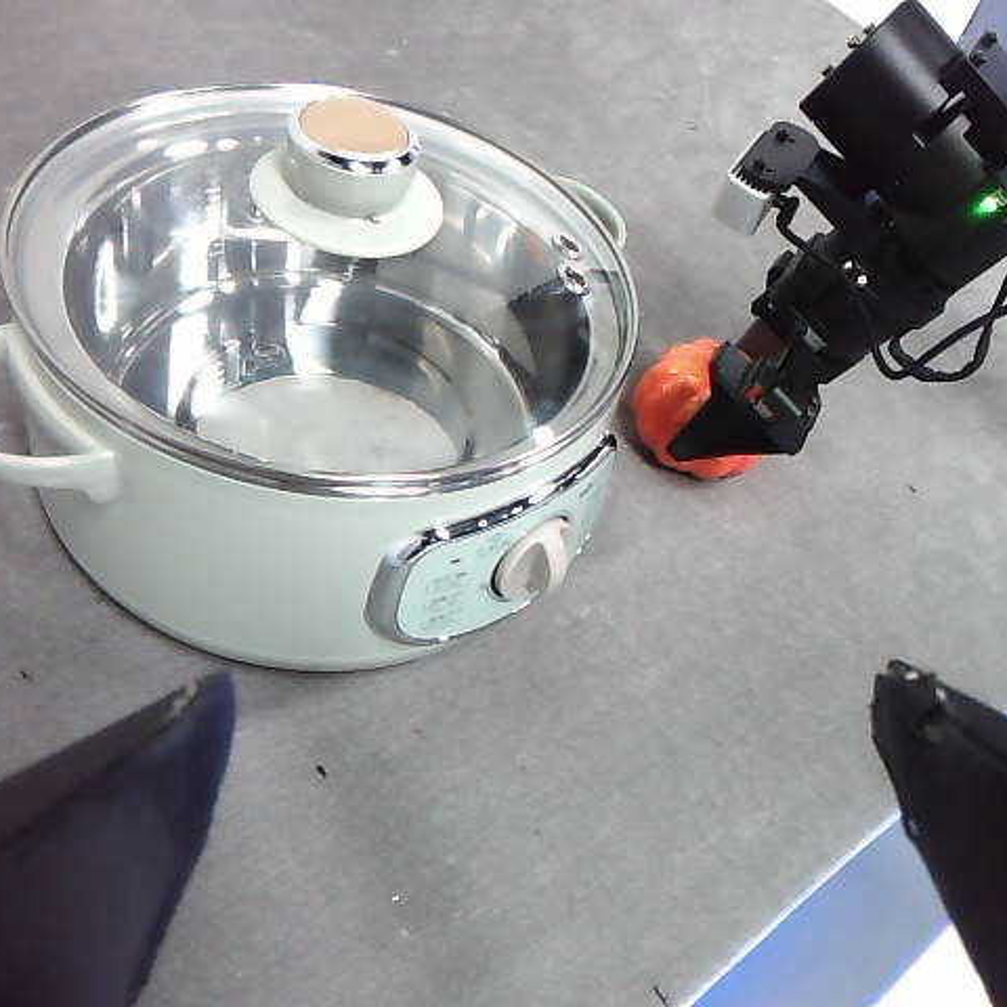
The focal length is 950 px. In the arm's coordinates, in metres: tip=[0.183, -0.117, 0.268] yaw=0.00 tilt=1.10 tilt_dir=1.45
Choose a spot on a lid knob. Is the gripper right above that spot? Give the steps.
Lid knob: pixel (351, 147)
Going straight down, the gripper lands: below the image
Error right in the image ≈ -0.058 m
Error up in the image ≈ 0.245 m
Image right, in the arm's axes = (cos(yaw), sin(yaw)) = (cos(0.00), sin(0.00)) = (1.000, 0.000)
Image up, in the arm's axes = (-sin(yaw), cos(yaw)) = (0.000, 1.000)
Move = error right × image right + error up × image up = -0.058 × (1.000, 0.000) + 0.245 × (0.000, 1.000) = (-0.058, 0.245) m
Goal = tip + move = (0.183, -0.117) + (-0.058, 0.245) = (0.125, 0.128) m
Distance to move = √((-0.058)² + 0.245²) = 0.252 m
Lined up (within 0.02 m)? 0.252 ≥ 0.02, so no
